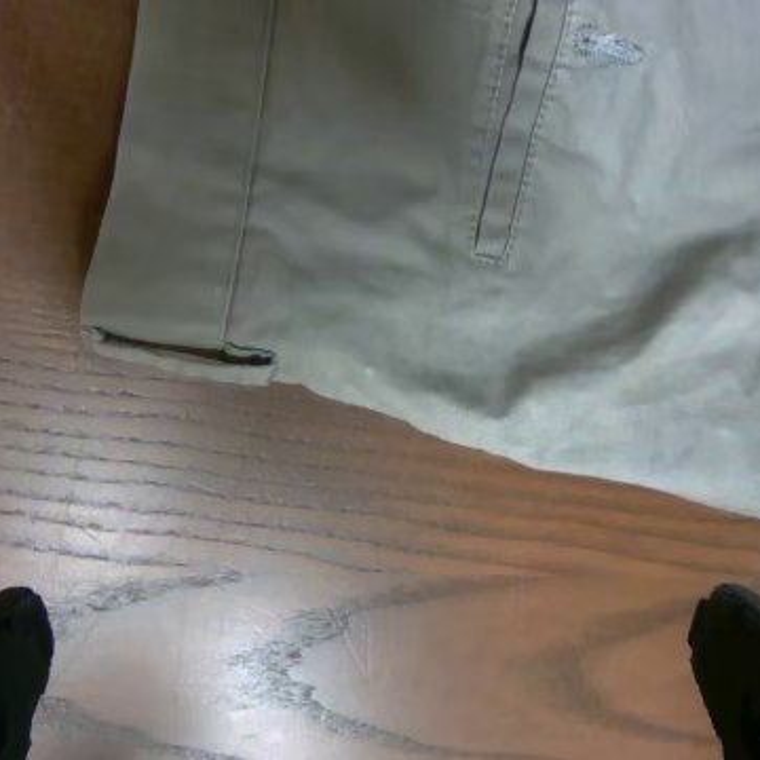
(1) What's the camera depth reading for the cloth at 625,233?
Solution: 23.2 cm.
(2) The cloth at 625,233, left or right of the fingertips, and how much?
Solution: Right 8.6 cm.
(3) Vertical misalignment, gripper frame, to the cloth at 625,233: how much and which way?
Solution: Up 1.5 cm.
